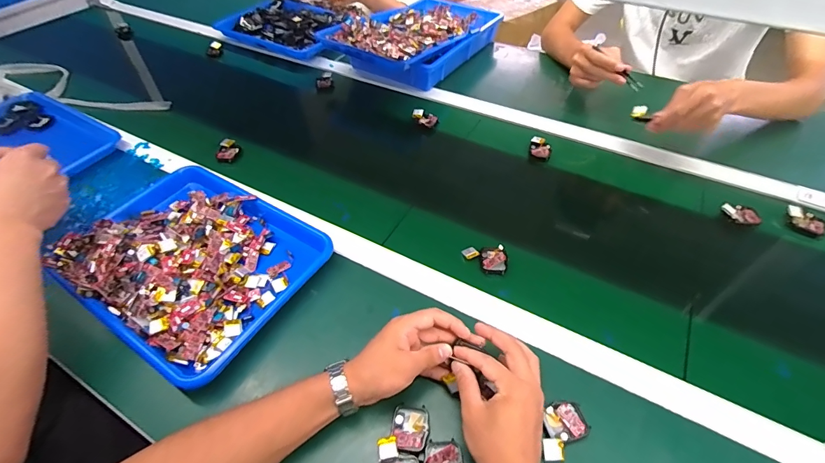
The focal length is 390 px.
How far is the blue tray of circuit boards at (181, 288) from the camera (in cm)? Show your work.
Edge pixels: (289, 213), (146, 363)
Physical span ~ 28.1 cm
Span in the image = sqrt((289 - 146)**2 + (363 - 213)**2) = 207 px
Depth = focal length * physical span / span in the image = 390 * 28.1 / 207 = 52.9 cm
